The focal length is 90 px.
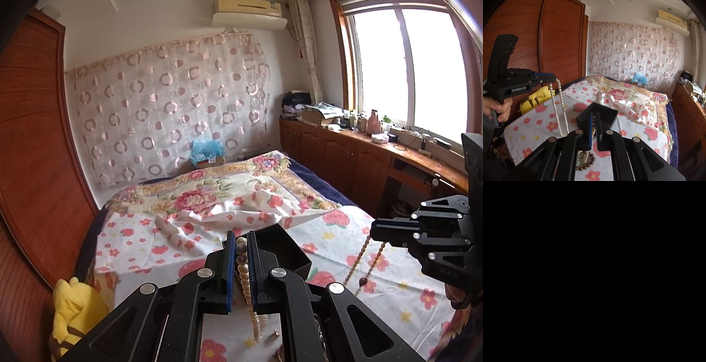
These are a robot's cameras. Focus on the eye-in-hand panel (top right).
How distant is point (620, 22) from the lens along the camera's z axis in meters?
1.425

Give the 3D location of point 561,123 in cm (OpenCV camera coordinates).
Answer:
(-14.3, 13.1, 33.8)

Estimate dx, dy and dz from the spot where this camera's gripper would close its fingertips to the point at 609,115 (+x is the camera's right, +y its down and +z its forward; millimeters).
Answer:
(65, 58, 236)

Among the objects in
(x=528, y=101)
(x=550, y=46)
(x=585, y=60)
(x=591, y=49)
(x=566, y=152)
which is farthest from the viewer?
(x=585, y=60)

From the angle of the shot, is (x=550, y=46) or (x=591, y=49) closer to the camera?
(x=550, y=46)

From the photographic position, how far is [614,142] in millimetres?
64

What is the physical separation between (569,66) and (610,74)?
1286 millimetres

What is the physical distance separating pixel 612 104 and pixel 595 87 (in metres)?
0.439

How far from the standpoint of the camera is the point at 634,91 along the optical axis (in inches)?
47.24

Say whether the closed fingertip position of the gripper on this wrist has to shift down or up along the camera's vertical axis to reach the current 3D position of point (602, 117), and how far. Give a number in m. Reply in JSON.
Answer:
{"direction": "down", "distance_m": 0.074}

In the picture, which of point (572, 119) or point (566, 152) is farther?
point (572, 119)

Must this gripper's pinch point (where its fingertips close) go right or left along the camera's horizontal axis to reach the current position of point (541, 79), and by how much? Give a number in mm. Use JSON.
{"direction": "left", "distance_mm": 105}

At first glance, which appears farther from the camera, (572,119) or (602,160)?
(572,119)

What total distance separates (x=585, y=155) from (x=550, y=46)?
1.037 m

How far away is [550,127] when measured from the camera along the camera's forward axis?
1.020 ft

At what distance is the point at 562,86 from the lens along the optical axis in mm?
1098

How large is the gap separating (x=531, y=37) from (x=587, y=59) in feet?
6.055

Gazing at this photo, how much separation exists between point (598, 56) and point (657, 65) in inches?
59.02

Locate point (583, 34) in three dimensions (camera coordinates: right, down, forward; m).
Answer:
(-0.173, -0.977, 1.150)

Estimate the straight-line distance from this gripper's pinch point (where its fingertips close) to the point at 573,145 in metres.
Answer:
0.069

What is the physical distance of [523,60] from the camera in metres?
0.587

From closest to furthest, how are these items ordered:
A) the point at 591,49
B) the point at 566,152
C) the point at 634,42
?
the point at 566,152 → the point at 634,42 → the point at 591,49

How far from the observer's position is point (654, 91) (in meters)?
1.686

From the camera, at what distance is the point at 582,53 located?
1286 millimetres

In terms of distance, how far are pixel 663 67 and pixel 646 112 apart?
1.494 metres

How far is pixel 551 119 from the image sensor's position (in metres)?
0.353

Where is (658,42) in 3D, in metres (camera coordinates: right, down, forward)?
(1.415, -1.132, 1.204)
